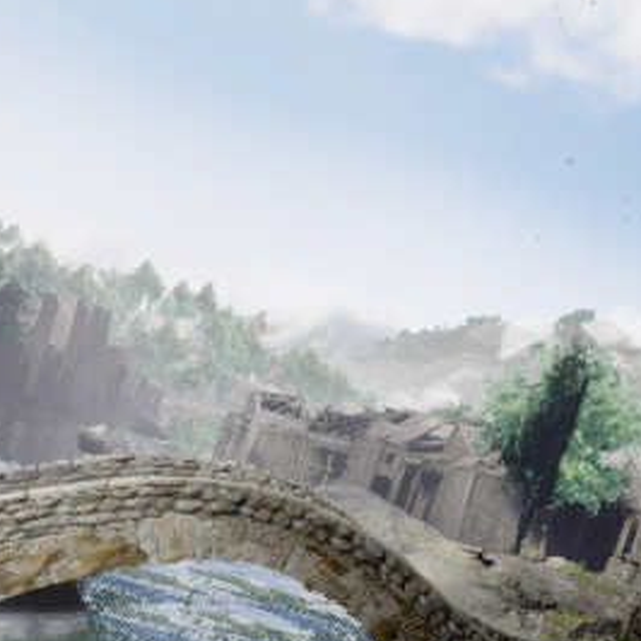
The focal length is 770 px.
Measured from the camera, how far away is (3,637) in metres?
15.3

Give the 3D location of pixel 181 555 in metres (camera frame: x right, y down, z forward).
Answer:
(-2.87, 5.00, 16.00)

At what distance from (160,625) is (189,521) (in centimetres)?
721

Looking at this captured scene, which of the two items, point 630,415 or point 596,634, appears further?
point 630,415

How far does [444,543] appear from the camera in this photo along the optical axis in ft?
119

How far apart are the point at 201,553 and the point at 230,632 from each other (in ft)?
23.7

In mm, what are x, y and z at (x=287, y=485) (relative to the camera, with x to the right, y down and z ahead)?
(-820, 4491, 20327)

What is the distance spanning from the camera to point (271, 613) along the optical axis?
995 inches

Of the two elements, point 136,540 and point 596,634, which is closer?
point 136,540

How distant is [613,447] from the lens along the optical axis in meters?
40.3

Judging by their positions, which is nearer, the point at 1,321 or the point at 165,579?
the point at 165,579

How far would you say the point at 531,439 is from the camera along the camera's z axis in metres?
43.8

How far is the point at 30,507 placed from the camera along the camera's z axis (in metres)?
15.5

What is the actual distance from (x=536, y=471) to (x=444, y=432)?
2181 centimetres

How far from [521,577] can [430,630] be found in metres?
18.5

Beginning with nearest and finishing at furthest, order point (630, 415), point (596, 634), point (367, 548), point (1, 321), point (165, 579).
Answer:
point (367, 548) < point (596, 634) < point (165, 579) < point (630, 415) < point (1, 321)

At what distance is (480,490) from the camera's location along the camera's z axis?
4871cm

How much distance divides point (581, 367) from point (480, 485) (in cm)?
1128

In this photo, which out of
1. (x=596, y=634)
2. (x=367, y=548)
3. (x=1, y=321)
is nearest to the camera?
(x=367, y=548)

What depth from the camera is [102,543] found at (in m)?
15.7

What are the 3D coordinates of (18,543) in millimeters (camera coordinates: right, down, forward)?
(-5848, 4482, 15416)

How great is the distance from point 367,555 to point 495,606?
12591mm

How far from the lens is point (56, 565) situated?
15486 mm
